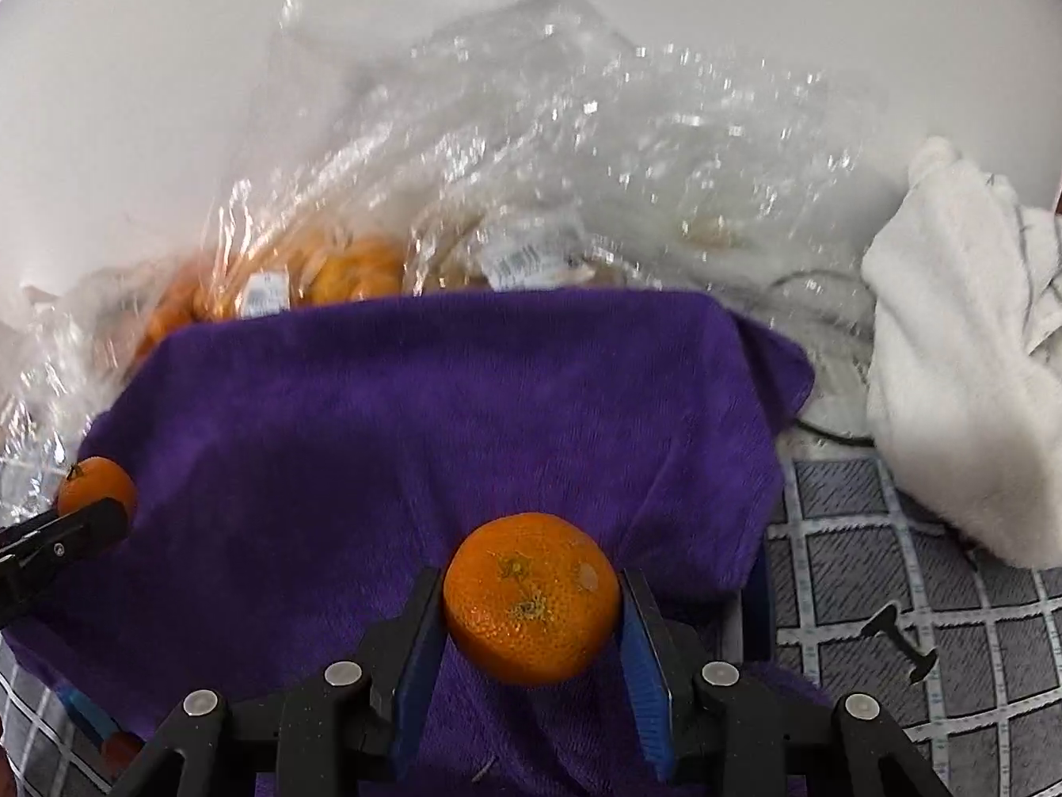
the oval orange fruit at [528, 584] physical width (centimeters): 3.8
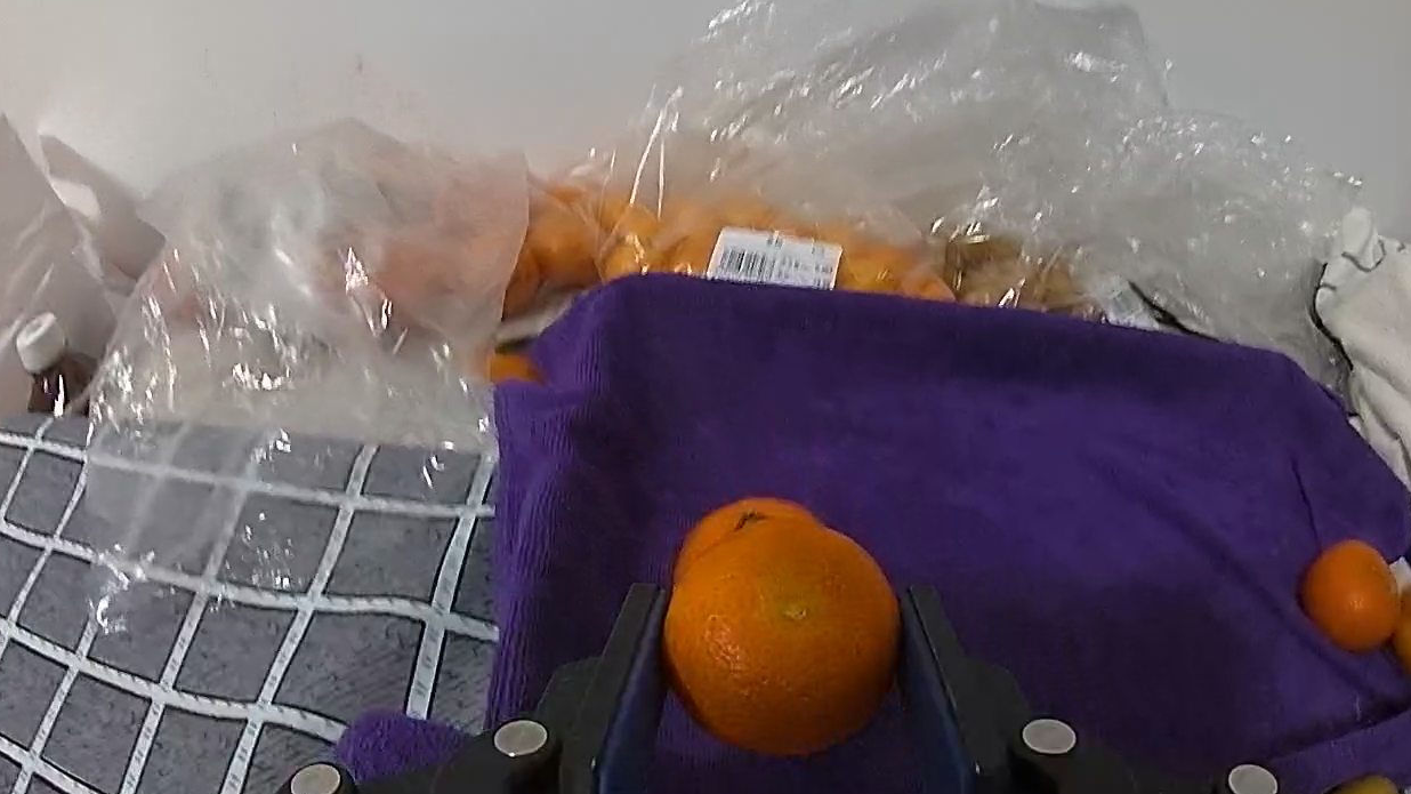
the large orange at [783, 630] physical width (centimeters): 3.6
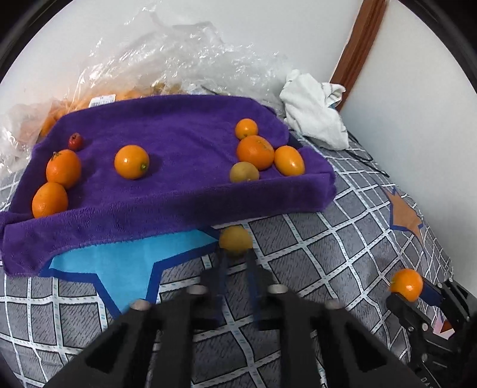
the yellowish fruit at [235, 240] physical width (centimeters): 2.2
